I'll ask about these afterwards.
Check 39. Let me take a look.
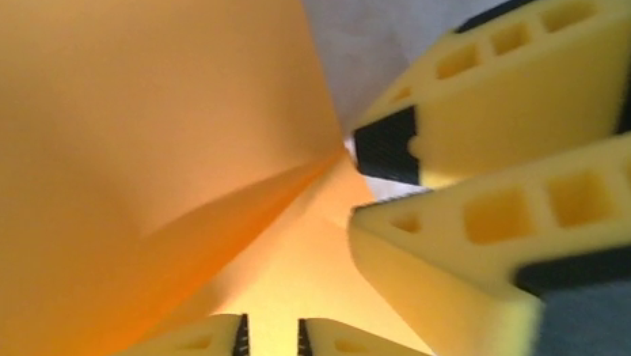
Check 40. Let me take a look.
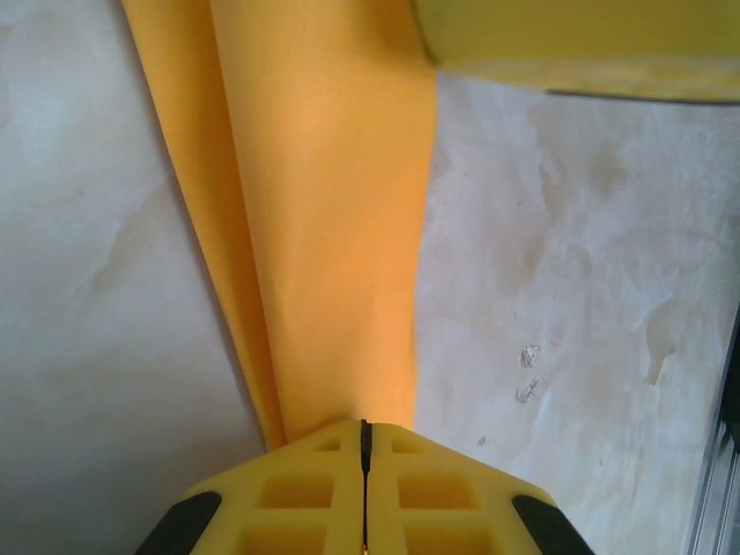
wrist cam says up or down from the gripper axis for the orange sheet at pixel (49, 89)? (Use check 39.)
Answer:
Up.
